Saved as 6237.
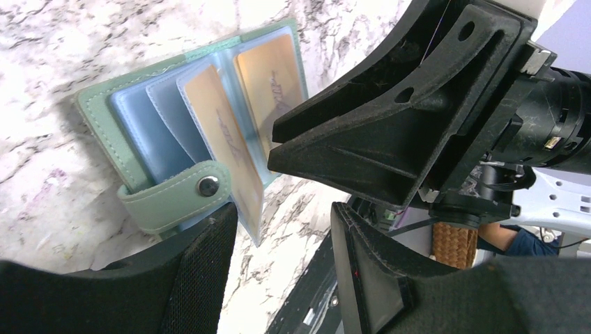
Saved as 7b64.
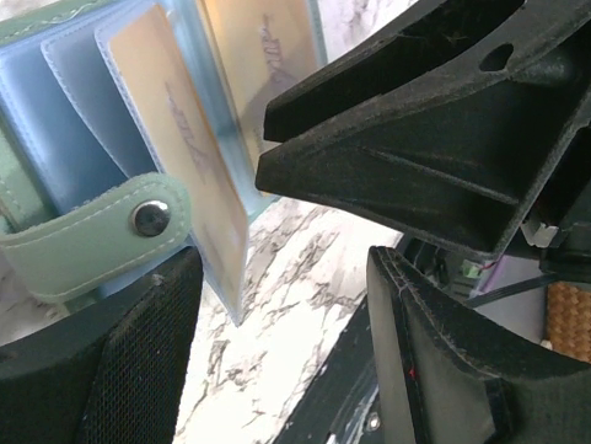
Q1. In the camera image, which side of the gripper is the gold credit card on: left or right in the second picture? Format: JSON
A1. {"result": "left"}

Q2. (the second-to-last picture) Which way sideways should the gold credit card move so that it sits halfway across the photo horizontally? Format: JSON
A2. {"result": "right"}

